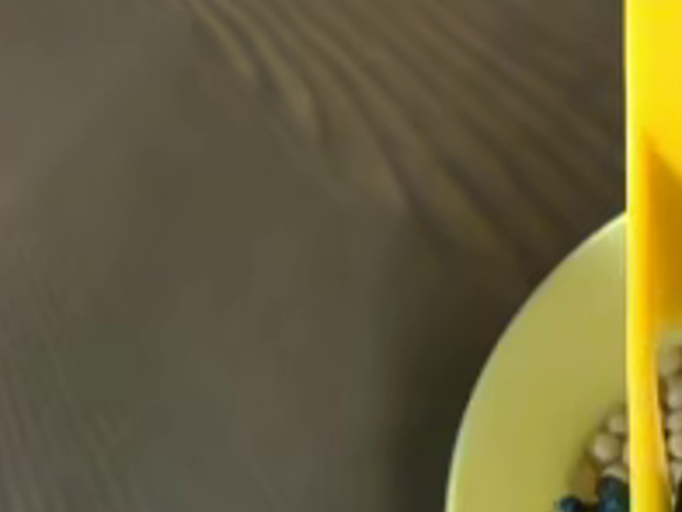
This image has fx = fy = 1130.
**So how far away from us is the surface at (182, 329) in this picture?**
449 millimeters

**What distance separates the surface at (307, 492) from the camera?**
368 millimeters

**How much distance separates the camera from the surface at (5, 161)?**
602 millimeters

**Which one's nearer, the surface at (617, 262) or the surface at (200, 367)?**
the surface at (617, 262)

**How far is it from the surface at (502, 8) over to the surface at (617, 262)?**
215 millimeters

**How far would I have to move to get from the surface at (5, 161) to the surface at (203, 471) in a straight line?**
258 millimeters

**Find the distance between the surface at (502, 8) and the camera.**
426 millimeters

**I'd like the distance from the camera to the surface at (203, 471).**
403 millimeters

